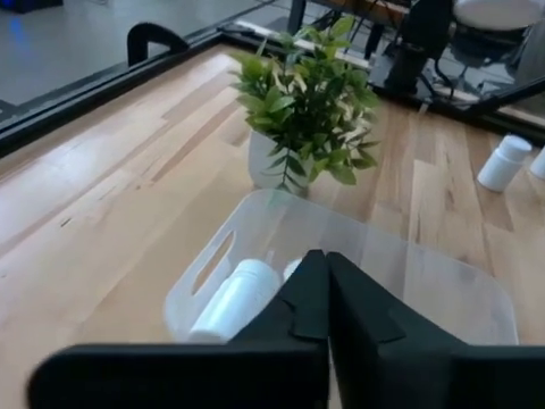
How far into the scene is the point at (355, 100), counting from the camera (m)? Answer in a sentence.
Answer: The distance from the camera to the point at (355, 100) is 0.344m.
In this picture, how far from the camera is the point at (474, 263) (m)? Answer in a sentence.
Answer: The z-distance from the camera to the point at (474, 263) is 0.378m.
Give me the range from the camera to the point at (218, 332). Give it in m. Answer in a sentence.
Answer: Seen from the camera, the point at (218, 332) lies at a depth of 0.230m.
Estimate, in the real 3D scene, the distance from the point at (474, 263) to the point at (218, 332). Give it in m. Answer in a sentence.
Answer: Taking depth into account, the point at (474, 263) and the point at (218, 332) are 0.289m apart.
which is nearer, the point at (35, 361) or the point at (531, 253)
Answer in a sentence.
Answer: Of the point at (35, 361) and the point at (531, 253), nearest the camera position is the point at (35, 361).
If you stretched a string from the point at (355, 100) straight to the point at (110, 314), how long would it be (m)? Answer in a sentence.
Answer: From the point at (355, 100) to the point at (110, 314) it is 0.274m.
